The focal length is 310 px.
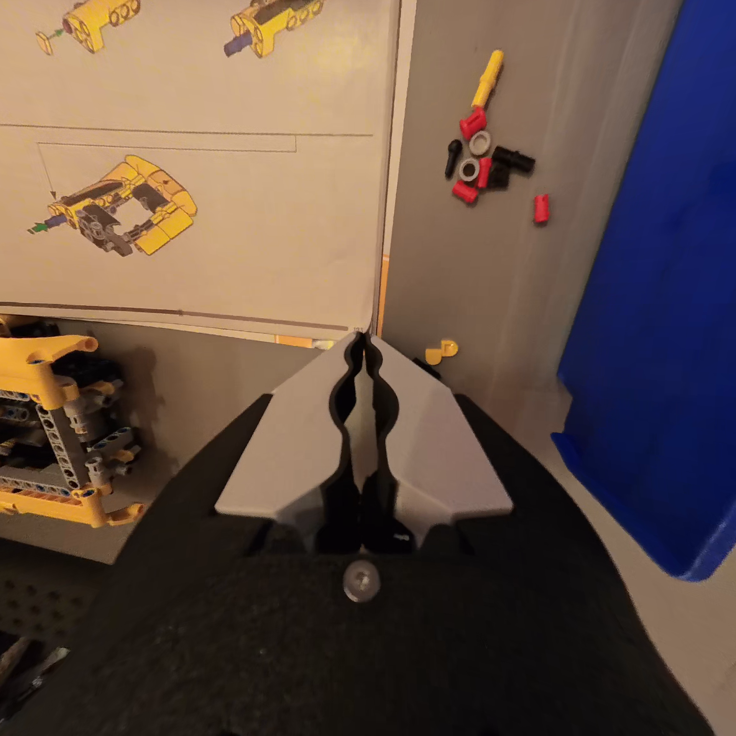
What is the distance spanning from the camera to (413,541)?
205 millimetres

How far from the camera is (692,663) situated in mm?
218

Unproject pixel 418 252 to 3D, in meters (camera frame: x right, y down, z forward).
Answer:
(0.023, -0.053, 0.141)

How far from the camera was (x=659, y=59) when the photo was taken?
106 mm

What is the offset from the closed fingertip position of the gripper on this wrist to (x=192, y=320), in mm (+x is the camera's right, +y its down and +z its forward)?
(-96, -11, 18)

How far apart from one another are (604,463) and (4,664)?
0.55 metres

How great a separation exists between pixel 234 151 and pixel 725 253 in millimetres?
168

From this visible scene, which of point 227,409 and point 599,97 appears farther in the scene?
point 227,409

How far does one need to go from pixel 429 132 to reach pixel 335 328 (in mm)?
92

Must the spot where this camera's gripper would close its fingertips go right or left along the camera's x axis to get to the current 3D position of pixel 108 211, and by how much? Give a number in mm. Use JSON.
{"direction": "left", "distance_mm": 126}

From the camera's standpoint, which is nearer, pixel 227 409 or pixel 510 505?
pixel 510 505

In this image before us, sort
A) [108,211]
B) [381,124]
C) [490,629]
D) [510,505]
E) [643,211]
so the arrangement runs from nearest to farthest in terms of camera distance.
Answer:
[490,629] → [510,505] → [643,211] → [381,124] → [108,211]

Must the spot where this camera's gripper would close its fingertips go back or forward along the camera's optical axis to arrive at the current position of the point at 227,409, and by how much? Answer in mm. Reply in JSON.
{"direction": "forward", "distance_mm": 39}

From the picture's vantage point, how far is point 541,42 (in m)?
0.11

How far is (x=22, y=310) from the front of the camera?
0.17 m

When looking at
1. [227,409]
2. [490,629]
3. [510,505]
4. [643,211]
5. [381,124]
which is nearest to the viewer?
[490,629]

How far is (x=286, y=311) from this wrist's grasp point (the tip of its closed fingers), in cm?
4.5

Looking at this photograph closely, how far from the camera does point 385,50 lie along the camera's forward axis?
0.12 m

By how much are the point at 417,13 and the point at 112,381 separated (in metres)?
0.23

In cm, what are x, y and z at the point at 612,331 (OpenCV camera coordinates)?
(8.6, -1.3, 10.8)

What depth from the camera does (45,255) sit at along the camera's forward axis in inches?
6.33

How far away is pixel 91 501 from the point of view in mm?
172

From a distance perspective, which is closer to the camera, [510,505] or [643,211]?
[510,505]

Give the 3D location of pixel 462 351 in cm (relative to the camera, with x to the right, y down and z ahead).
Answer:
(4.8, -0.8, 15.6)

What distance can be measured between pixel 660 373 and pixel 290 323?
146 millimetres

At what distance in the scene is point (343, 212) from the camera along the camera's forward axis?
13.9 cm
